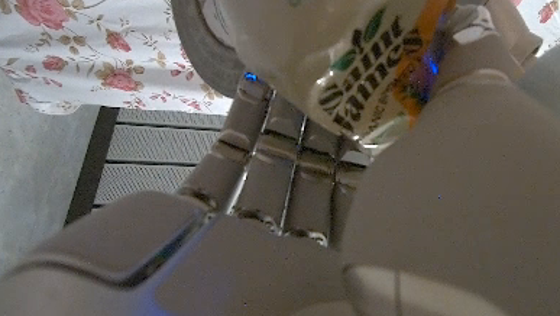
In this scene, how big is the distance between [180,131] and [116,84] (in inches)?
35.08

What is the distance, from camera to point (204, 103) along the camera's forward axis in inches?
31.44

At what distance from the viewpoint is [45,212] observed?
1.245 metres

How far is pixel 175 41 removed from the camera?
0.663 m

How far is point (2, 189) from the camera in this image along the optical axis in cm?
102.7

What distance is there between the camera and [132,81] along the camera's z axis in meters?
0.761

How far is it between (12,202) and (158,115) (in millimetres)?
714

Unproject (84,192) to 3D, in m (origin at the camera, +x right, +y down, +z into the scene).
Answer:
(-0.790, 0.131, 1.445)

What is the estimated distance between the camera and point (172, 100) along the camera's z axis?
797 millimetres

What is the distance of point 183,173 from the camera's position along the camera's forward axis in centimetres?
156.1

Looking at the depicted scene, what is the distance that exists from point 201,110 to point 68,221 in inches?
35.78

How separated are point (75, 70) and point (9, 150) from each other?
492mm

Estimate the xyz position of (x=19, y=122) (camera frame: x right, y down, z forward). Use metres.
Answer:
(-0.782, -0.099, 1.101)

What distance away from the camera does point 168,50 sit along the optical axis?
680 mm

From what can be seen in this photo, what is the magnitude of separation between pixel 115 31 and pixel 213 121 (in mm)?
1057

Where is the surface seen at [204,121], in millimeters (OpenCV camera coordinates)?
(-369, -173, 1703)

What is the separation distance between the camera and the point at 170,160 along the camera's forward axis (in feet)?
5.175
